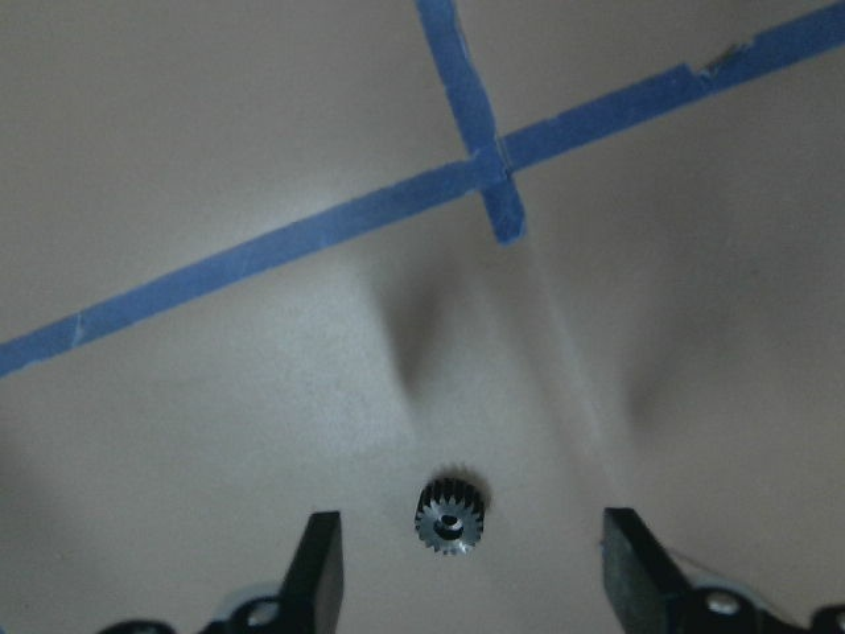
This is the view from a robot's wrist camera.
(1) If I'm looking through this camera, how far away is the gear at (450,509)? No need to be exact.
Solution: 19 cm
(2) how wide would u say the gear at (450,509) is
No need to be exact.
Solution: 2 cm
